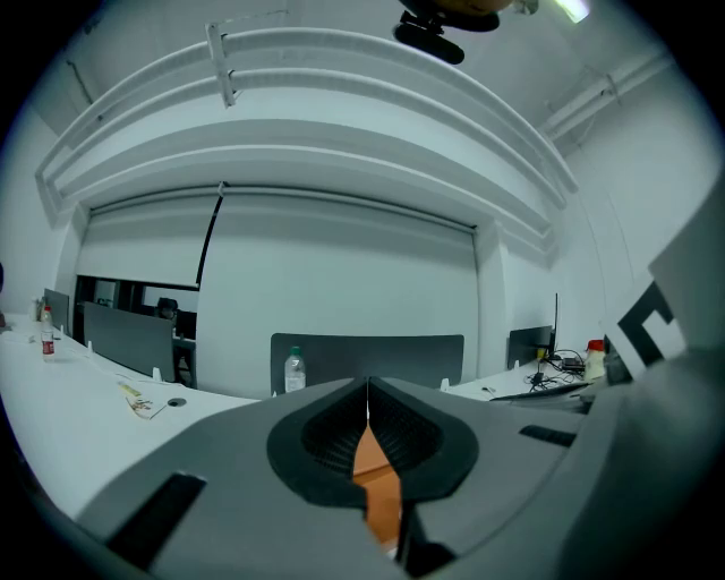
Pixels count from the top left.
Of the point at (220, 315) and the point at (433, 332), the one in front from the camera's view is the point at (220, 315).
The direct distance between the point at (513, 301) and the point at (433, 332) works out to 62.0cm.
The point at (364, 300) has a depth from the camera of 92.8cm.
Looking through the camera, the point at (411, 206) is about 105.7cm away.
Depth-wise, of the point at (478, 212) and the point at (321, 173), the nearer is the point at (321, 173).
